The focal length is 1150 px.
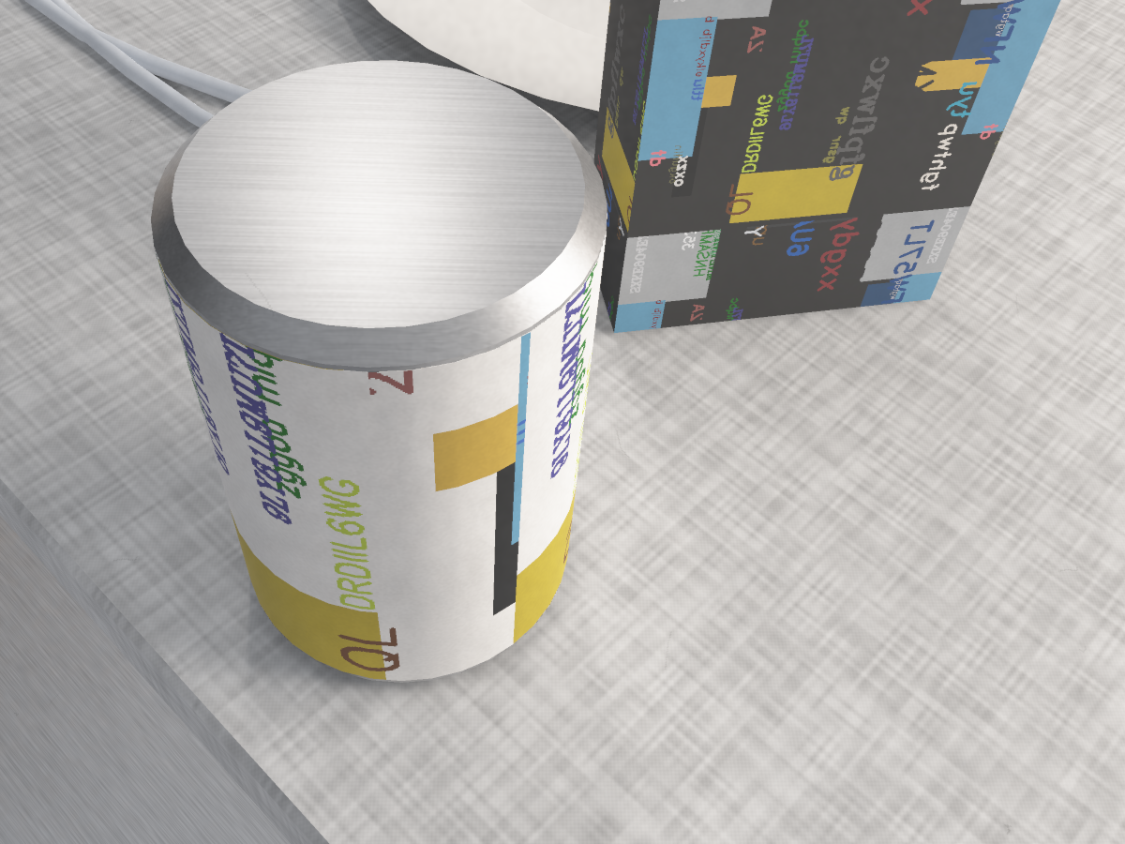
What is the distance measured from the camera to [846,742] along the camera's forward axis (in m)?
0.248

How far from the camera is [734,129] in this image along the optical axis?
0.270 m

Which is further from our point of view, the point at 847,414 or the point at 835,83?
the point at 847,414

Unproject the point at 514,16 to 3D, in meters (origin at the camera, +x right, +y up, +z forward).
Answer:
(-0.017, 0.141, 0.400)

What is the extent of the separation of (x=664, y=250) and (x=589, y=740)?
125 mm

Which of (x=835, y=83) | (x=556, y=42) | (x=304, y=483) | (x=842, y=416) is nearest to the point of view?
(x=304, y=483)

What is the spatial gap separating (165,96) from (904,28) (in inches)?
9.06

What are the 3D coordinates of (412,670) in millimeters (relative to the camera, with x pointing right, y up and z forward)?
(-32, -52, 242)

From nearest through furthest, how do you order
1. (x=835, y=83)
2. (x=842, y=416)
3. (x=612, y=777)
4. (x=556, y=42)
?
(x=612, y=777)
(x=835, y=83)
(x=842, y=416)
(x=556, y=42)

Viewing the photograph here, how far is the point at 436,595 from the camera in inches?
8.65

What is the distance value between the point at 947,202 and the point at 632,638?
0.144 meters

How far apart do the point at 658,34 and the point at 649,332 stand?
9.5 cm

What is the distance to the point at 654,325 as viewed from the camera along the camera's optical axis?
31.9 cm

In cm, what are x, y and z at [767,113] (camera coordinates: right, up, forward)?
(4.8, 7.2, 26.9)

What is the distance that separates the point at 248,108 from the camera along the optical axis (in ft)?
0.643

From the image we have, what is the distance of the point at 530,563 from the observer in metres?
0.231

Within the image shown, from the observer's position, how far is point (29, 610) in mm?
1172

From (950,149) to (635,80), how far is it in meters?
0.085

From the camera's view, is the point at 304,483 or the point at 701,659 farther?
the point at 701,659

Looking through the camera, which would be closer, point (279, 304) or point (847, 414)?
point (279, 304)

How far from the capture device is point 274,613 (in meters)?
0.245

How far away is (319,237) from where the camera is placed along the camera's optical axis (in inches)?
6.97

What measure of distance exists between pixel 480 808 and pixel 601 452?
96 mm
